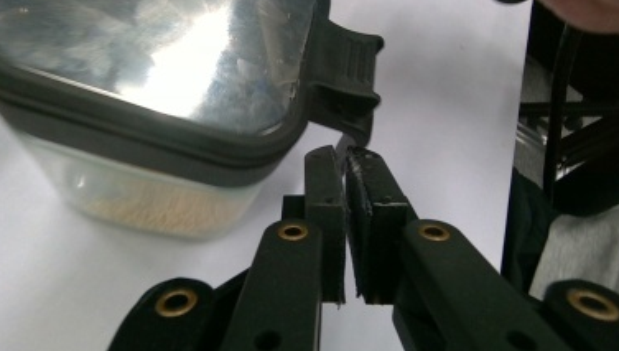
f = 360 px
Input: How far are the surface at (x=567, y=198) and the black lid latch seen at (x=343, y=73) from each other? Round it.
Output: Approx. 46 cm.
Input: How far are the surface at (x=346, y=333) and the surface at (x=200, y=68) from each other? Round it.
Output: Approx. 13 cm.
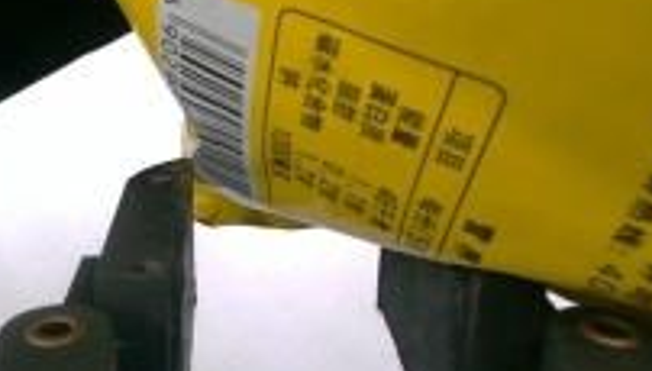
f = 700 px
Input: How far are the surface at (x=543, y=185) and the surface at (x=346, y=169) from each other? Round it.
Output: Approx. 2 cm.
Input: How far are the surface at (x=340, y=156) and the packet seen at (x=556, y=40) from each other? Round it.
Output: Approx. 2 cm.
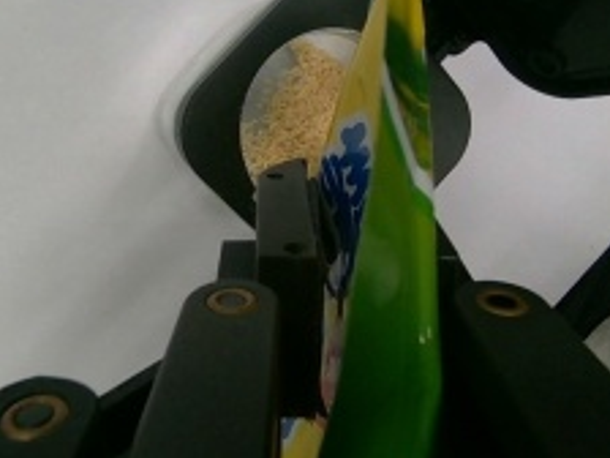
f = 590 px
Input: How far are the small black dish seen at (x=219, y=134) and the surface at (x=66, y=388) from each other? Round it.
Output: Approx. 10 cm.
Input: How far are the surface at (x=268, y=369) and the surface at (x=44, y=55) from each other? Round it.
Output: Approx. 19 cm.
